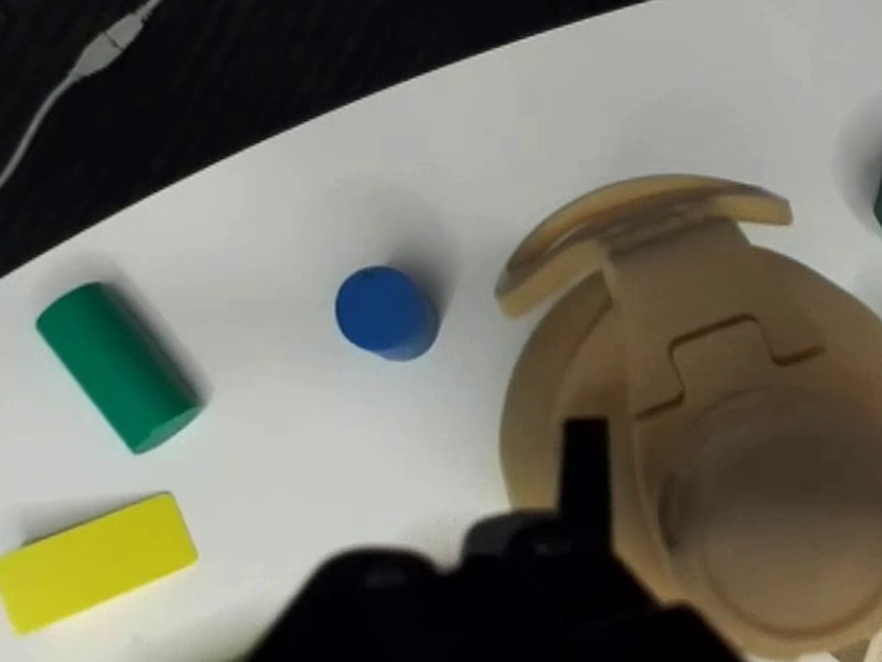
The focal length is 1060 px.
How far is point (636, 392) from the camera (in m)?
0.177
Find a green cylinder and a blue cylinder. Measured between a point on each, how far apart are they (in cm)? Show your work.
Green cylinder: at (119, 369), depth ≈ 38.8 cm
Blue cylinder: at (388, 312), depth ≈ 35.8 cm
Offset across the image ≈ 10.6 cm
Depth offset = 38.8 - 35.8 = 3.0 cm
Straight-line distance = √(offset across the image² + depth offset²) = √(10.6² + 3.0²) = 11.0 cm
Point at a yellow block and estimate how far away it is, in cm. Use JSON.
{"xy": [94, 557], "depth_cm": 40.0}
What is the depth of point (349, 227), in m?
0.419
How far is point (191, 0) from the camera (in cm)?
121.7
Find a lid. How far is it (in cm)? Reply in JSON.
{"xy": [797, 515], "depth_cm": 16.1}
